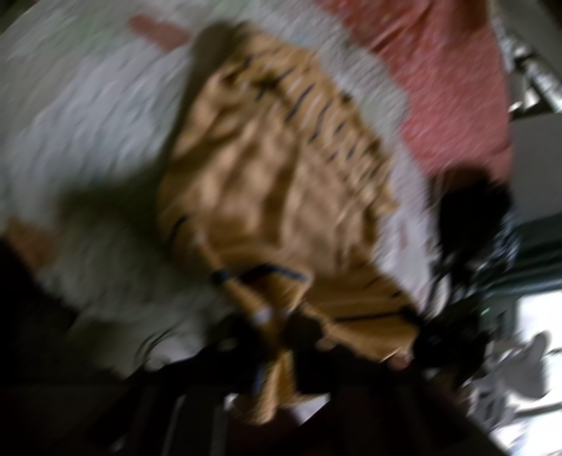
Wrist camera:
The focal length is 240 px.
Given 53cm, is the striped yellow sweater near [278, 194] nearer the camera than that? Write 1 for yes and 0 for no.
1

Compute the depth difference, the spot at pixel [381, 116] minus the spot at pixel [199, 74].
33.6cm

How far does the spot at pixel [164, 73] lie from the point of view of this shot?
19.1cm

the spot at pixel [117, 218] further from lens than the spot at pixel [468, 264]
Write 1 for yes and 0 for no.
0

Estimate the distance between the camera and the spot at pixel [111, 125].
15.3cm

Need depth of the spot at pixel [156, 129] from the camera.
18.1cm

